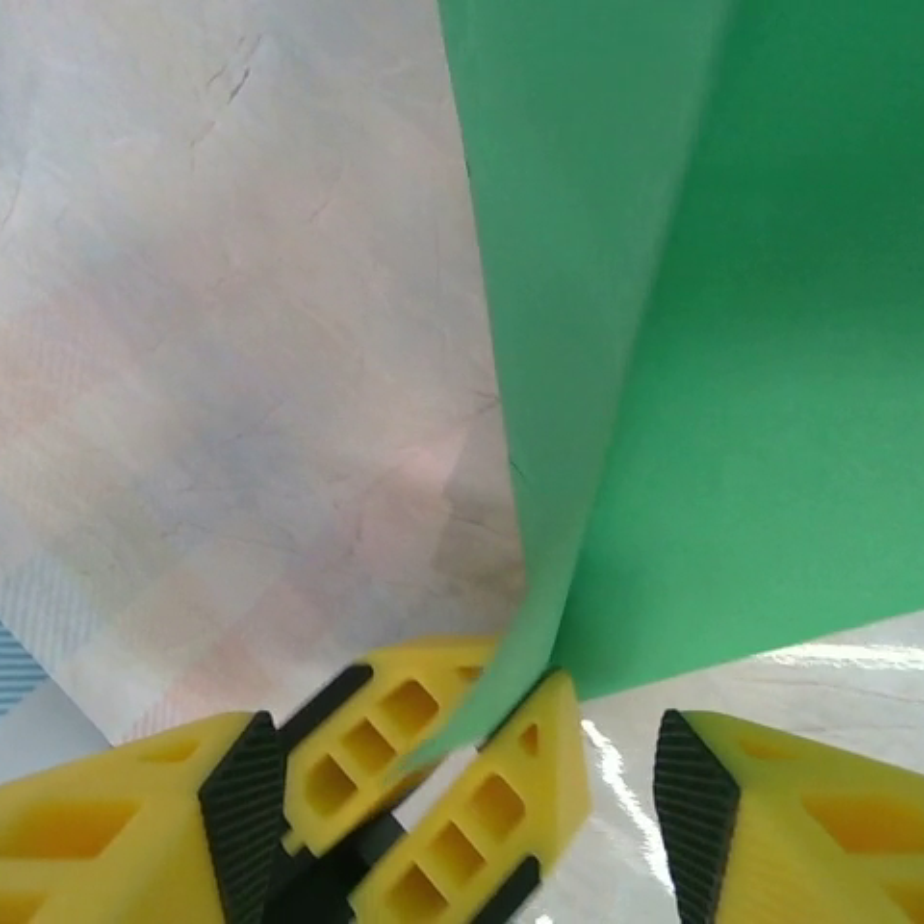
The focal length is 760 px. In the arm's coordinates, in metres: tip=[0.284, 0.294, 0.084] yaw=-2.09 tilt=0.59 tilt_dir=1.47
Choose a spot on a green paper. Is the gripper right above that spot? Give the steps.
Green paper: pixel (778, 226)
Where the gripper would land: (662, 447)
Error right in the image: about 0.010 m
Error up in the image: about 0.044 m
Image right, in the arm's axes = (cos(yaw), sin(yaw)) = (cos(-2.09), sin(-2.09)) = (-0.496, -0.868)
Image up, in the arm's axes = (-sin(yaw), cos(yaw)) = (0.868, -0.496)
Move = error right * image right + error up * image up = 0.010 * (-0.496, -0.868) + 0.044 * (0.868, -0.496) = (0.033, -0.031) m
New position = tip + move = (0.284, 0.294) + (0.033, -0.031) = (0.317, 0.263) m
Length of the move = sqrt(0.033^2 + (-0.031)^2) = 0.045 m
Lined up (within 0.02 m)? 0.045 >= 0.02, so no
